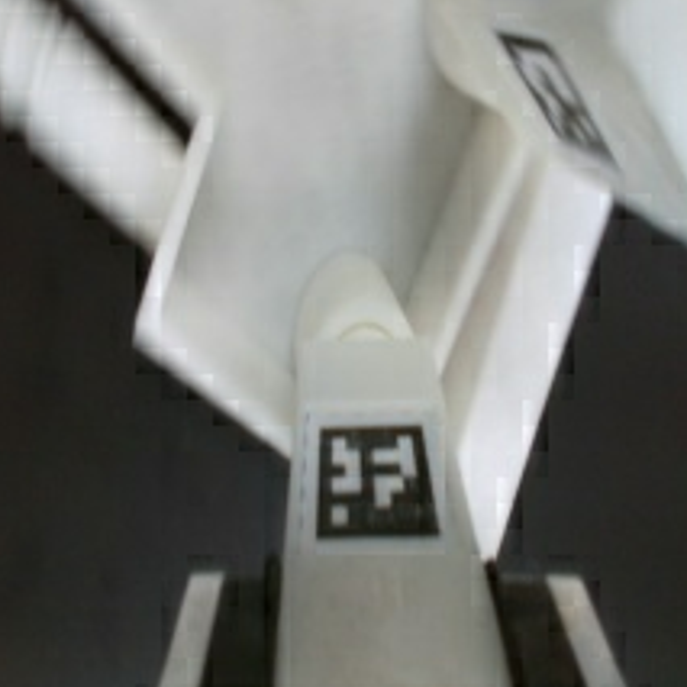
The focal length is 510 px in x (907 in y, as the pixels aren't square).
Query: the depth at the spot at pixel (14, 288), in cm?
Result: 14.0 cm
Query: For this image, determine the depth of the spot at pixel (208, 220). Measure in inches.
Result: 5.6 in
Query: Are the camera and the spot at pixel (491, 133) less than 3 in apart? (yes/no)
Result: no
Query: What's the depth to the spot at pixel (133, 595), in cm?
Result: 16.4 cm
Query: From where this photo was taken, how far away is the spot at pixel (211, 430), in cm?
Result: 15.8 cm
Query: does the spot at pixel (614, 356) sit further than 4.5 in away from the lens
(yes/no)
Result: yes
